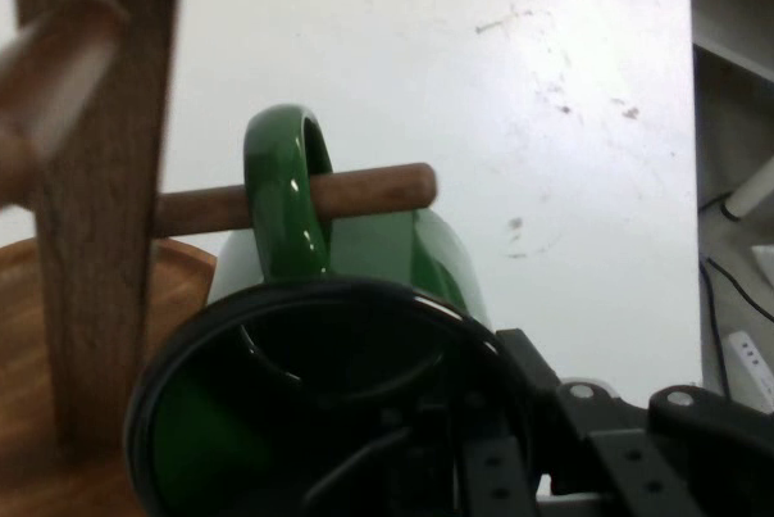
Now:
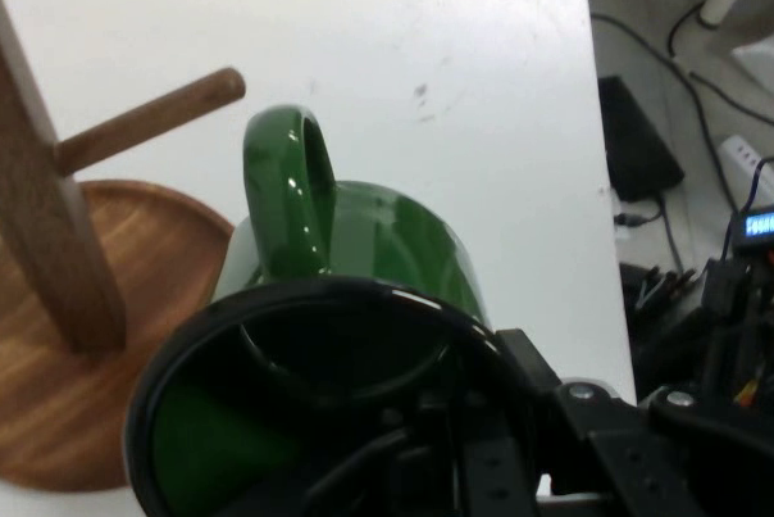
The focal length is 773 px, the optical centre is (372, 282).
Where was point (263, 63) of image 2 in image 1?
[353, 147]
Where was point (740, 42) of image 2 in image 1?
[760, 240]
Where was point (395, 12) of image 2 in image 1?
[500, 130]
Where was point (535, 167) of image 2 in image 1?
[624, 337]
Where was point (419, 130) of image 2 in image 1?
[507, 263]
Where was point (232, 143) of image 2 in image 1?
hidden
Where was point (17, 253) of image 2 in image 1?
[51, 314]
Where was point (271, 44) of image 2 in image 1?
[365, 129]
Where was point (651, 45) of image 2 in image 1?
hidden
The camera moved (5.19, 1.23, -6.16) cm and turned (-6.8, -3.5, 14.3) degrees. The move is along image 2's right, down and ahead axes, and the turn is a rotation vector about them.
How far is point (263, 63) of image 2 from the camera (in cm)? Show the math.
Same point in image 1: (353, 147)
Lens distortion: small
Without the rotation = (353, 147) rotated by (6.8, 3.5, -14.3) degrees = (355, 54)
Parallax in x = 355 - 263 = 92 px
Pixels from centre = 355 - 372 = -17 px
Depth = (focal length * move right - pixels from centre * move ahead) / parallax = (773 * 5.19 - (-17) * (-6.16)) / 92 = (4011.87 - 104.72) / 92 = 3907.15 / 92 = 42.5 cm
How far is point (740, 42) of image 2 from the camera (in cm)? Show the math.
Same point in image 1: (760, 240)
Lens distortion: small
Without the rotation = (760, 240) rotated by (6.8, 3.5, -14.3) degrees = (794, 38)
Parallax in x = 794 - 740 = 54 px
Pixels from centre = 794 - 372 = 422 px
Depth = (focal length * move right - pixels from centre * move ahead) / parallax = (773 * 5.19 - 422 * (-6.16)) / 54 = (4011.87 - (-2599.52)) / 54 = 6611.39 / 54 = 122.4 cm
